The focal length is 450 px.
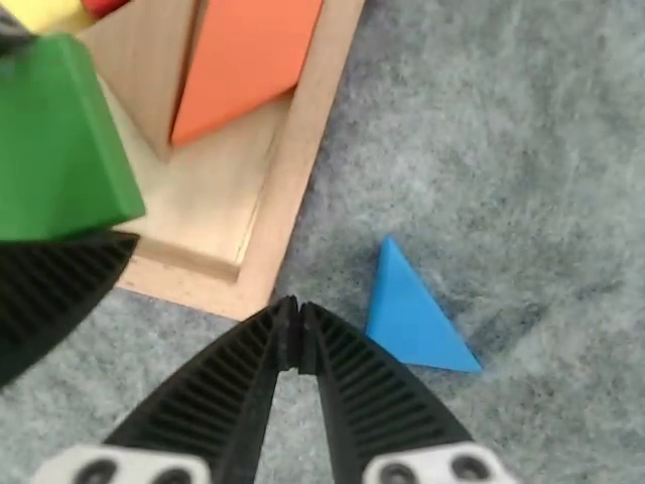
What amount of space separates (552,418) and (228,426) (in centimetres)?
10.8

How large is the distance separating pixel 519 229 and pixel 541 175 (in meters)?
0.016

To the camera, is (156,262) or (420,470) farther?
(156,262)

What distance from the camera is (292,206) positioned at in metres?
0.118

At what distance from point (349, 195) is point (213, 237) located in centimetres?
3.9

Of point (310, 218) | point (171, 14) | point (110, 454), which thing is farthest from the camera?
point (310, 218)

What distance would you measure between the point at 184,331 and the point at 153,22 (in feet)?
0.264

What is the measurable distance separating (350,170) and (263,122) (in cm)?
2.7

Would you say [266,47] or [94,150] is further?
[266,47]

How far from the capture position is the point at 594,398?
140mm

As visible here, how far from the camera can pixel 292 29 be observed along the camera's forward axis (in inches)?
4.32

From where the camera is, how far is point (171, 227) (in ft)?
0.403

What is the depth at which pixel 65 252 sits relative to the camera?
0.246ft

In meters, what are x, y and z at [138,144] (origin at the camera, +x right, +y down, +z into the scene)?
(-0.051, -0.026, 0.119)

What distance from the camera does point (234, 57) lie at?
0.359ft

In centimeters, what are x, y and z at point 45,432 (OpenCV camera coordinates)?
(-8.3, 5.5, 13.1)

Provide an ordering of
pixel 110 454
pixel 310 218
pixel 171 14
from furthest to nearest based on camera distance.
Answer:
pixel 310 218, pixel 171 14, pixel 110 454

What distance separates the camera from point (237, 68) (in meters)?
0.110

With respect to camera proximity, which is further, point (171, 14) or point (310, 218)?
point (310, 218)

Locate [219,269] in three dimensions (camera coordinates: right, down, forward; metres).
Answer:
(-0.031, 0.007, 0.123)

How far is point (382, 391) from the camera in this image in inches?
3.60

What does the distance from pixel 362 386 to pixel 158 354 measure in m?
0.067

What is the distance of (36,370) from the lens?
0.128 metres
